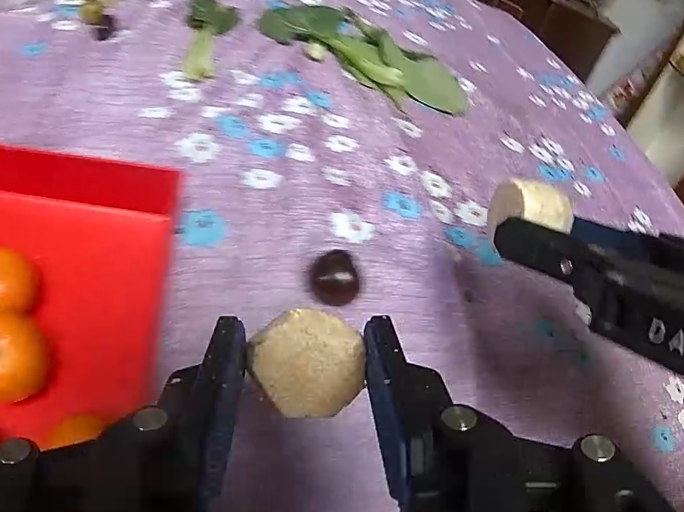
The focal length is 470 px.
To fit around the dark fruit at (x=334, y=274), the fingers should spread twenty-three millimetres.
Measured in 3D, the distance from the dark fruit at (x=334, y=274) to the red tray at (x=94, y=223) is one hundred twenty-five millimetres.
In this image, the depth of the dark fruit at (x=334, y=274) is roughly two hundred nineteen millimetres.
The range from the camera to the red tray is two hundred twenty-three millimetres.
